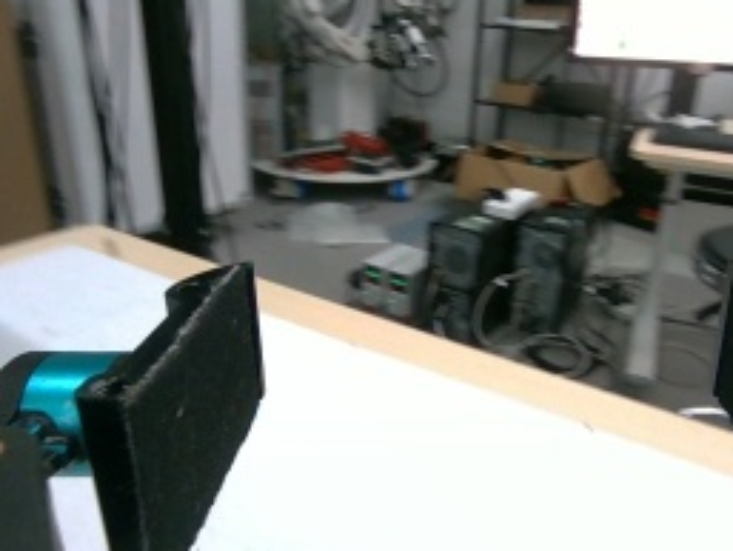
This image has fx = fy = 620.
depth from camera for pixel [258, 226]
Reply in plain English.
The camera's distance to pixel [258, 226] comes out to 2.78 m.
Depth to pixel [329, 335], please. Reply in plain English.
Pixel [329, 335] is at a depth of 0.56 m.
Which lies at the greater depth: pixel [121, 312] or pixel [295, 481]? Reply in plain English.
Looking at pixel [121, 312] and pixel [295, 481], the one further back is pixel [121, 312].
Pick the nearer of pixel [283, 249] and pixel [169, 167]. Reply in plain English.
For pixel [283, 249] versus pixel [169, 167], closer to the camera is pixel [169, 167].
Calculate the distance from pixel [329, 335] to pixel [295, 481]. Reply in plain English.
Pixel [329, 335] and pixel [295, 481] are 0.20 m apart.
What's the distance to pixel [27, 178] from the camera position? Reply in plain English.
In camera coordinates, pixel [27, 178] has a depth of 2.00 m.
